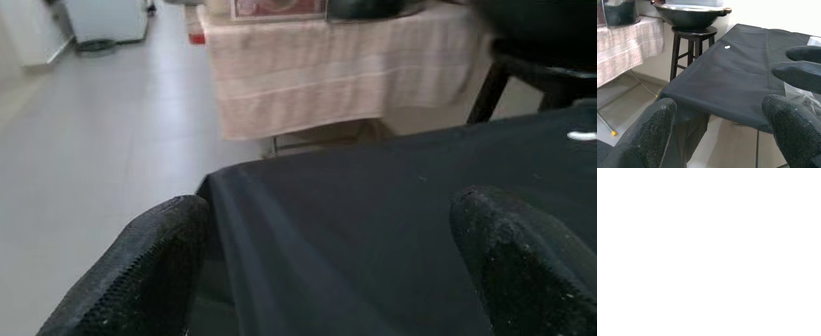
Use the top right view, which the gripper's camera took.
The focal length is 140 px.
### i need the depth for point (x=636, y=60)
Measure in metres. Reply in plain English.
The z-distance from the camera to point (x=636, y=60) is 0.722 metres.

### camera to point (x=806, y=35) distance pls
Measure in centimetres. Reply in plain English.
The camera sees point (x=806, y=35) at a depth of 78.3 centimetres.

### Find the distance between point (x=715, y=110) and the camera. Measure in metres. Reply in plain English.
Point (x=715, y=110) has a depth from the camera of 0.240 metres.

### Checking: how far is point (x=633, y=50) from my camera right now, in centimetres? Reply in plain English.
From the lens, point (x=633, y=50) is about 69.1 centimetres away.

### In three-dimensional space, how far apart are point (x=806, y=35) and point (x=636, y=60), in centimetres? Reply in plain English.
The vector from point (x=806, y=35) to point (x=636, y=60) has a length of 92.8 centimetres.

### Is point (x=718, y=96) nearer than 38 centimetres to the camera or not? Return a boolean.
true

